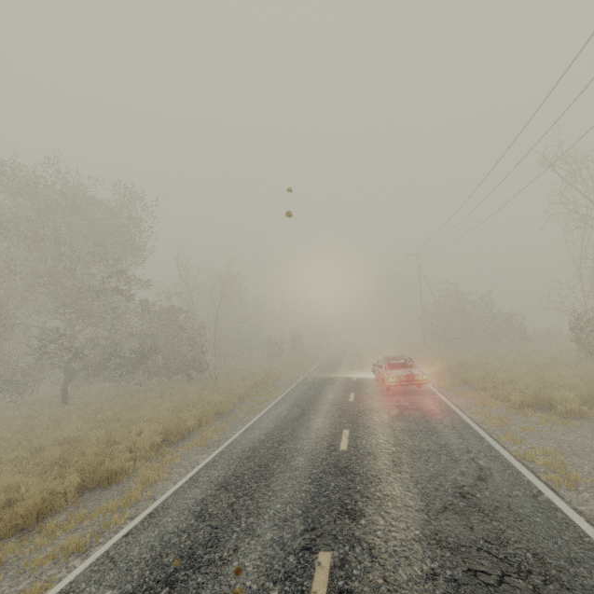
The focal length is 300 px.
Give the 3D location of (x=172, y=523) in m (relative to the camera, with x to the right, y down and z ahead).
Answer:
(-2.19, 3.98, 5.21)

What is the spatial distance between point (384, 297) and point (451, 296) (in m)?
33.6

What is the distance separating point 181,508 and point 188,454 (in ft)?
11.5

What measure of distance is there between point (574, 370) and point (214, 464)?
1710 cm

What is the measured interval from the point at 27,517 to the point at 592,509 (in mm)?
10339

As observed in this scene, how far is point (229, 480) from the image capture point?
655 centimetres

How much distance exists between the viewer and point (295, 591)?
11.5 feet

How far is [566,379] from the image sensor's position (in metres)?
12.0

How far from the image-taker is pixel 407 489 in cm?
547

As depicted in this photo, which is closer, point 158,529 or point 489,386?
point 158,529

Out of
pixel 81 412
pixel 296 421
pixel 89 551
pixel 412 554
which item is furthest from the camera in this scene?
pixel 81 412

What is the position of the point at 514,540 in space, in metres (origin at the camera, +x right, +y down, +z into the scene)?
(2.97, 3.33, 4.06)

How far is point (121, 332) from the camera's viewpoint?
21.0m

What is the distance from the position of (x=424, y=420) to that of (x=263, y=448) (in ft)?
16.5

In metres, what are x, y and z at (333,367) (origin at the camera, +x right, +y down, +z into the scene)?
(2.88, 5.68, 23.62)

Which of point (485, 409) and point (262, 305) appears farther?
point (262, 305)

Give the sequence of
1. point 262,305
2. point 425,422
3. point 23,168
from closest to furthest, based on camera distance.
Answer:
point 425,422 → point 23,168 → point 262,305

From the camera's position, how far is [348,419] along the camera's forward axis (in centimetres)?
992

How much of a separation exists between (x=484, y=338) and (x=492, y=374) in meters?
18.8

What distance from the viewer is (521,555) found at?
380cm

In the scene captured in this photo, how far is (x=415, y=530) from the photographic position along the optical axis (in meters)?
4.37

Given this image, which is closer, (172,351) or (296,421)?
(296,421)
